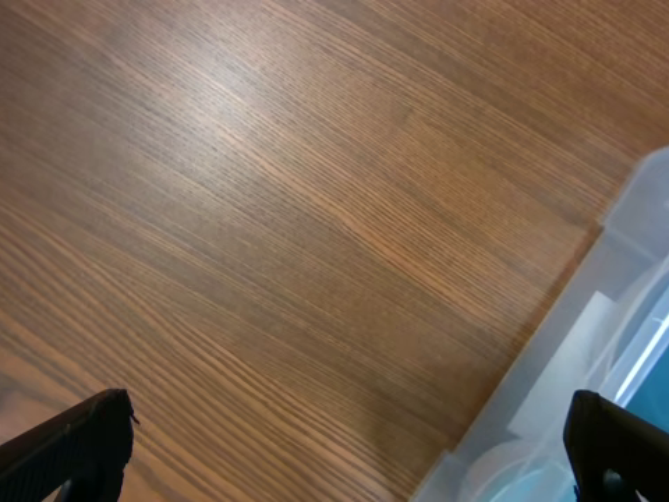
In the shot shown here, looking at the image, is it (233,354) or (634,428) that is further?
(233,354)

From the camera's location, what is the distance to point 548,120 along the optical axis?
1.065 ft

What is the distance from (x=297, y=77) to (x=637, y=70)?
0.819 feet

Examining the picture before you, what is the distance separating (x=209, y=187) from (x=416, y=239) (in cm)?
15.4

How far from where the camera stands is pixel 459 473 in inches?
13.32

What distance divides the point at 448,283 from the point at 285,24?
221mm

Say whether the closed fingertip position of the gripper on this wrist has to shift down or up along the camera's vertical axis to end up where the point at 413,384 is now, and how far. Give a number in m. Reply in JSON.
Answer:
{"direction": "down", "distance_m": 0.065}

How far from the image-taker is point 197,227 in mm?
332

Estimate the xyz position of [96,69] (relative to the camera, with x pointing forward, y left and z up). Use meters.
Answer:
(0.328, 0.170, 0.130)

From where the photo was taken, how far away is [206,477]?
1.120 ft

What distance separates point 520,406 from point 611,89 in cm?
24.4

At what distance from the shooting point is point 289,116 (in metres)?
0.328

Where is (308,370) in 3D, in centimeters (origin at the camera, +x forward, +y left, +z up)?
(33.6, 1.9, -8.8)

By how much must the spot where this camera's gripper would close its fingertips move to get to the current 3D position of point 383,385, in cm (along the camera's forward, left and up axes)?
(24.1, -3.4, -6.6)

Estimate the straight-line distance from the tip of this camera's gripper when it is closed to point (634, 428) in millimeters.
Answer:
52

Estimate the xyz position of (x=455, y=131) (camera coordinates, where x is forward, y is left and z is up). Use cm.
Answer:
(32.6, -8.8, 8.7)

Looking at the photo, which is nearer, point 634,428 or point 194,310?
point 634,428

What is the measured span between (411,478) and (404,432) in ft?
0.120

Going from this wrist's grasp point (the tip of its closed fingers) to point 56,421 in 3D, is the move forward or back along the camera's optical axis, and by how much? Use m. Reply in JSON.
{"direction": "back", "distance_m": 0.017}

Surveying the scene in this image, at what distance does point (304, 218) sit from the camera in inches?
13.02

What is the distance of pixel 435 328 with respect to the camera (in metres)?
0.333

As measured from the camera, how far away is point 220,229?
1.090 ft

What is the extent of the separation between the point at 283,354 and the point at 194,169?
15.0cm

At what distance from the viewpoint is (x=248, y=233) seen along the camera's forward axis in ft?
1.089
